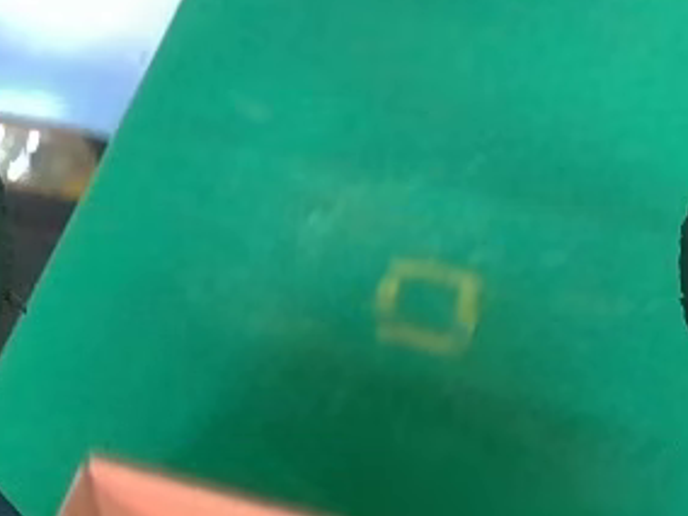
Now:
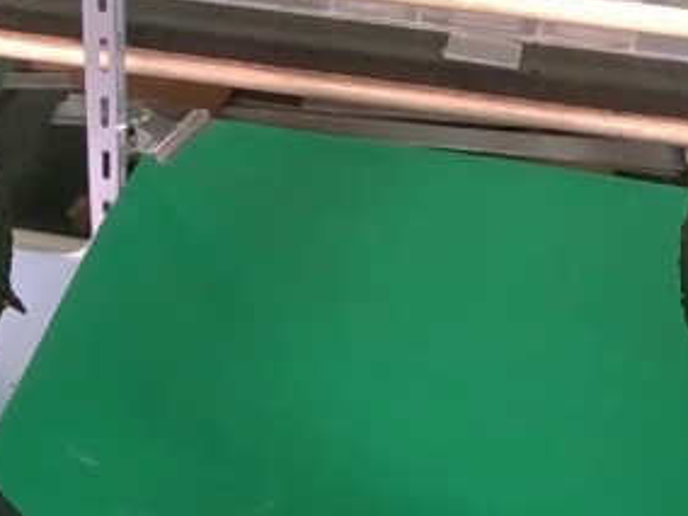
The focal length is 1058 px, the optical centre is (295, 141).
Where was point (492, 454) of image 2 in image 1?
out of view
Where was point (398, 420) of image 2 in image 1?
[613, 84]
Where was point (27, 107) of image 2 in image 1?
out of view
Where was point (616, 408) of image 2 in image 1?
out of view
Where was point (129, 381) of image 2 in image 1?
[294, 33]
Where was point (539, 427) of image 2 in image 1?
out of view
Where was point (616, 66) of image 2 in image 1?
out of view
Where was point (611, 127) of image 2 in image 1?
out of view
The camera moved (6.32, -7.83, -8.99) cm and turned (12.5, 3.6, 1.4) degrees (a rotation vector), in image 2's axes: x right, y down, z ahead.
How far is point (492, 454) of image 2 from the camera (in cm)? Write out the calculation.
Match in image 1: out of view, so can't triangulate
Depth by eye: about 58.5 cm
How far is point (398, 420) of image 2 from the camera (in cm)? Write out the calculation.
Match in image 1: (613, 84)
Lens distortion: small
Without the rotation = (613, 84) rotated by (-12.5, -3.6, -1.4) degrees = (546, 309)
Parallax in x = 546 - 398 = 148 px
Pixels from centre = 546 - 295 = 251 px
Depth = (focal length * move right - pixels from centre * move ahead) / parallax = (1058 * 6.32 - 251 * (-8.99)) / 148 = (6686.56 - (-2256.49)) / 148 = 8943.05 / 148 = 60.4 cm
